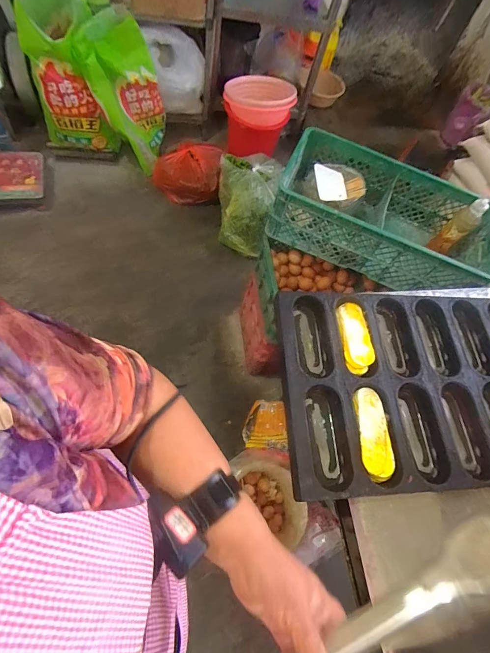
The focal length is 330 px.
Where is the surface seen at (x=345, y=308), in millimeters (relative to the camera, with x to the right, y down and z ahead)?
(223, -40, 735)

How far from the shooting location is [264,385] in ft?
4.638

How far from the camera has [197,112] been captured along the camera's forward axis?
6.112 feet

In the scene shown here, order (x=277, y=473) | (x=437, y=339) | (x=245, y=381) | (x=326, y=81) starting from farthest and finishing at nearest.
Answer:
(x=326, y=81)
(x=245, y=381)
(x=277, y=473)
(x=437, y=339)

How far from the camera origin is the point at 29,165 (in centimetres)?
157.2

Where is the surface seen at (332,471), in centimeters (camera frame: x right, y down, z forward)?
(16.0, 26.4, 60.0)

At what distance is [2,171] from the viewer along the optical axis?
1.520 meters

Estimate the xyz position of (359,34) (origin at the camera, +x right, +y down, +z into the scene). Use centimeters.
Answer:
(74.6, -189.9, 217.2)

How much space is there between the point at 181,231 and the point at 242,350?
70.8cm

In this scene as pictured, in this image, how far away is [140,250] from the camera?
1.652m

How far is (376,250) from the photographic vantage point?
97.1cm

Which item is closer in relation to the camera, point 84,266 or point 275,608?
point 275,608

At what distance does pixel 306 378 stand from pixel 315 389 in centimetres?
5.5

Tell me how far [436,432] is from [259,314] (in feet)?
2.338

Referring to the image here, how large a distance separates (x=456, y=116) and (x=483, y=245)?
162.8 centimetres

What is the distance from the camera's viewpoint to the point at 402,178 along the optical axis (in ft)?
3.576

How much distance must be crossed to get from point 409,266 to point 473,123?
1704 mm

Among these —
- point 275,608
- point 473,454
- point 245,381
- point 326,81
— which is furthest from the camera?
point 326,81

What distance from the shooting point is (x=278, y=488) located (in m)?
1.168

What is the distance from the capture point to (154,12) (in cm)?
145.5

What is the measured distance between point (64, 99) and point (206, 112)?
755mm

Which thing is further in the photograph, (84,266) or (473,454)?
(84,266)

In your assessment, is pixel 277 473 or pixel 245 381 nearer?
pixel 277 473
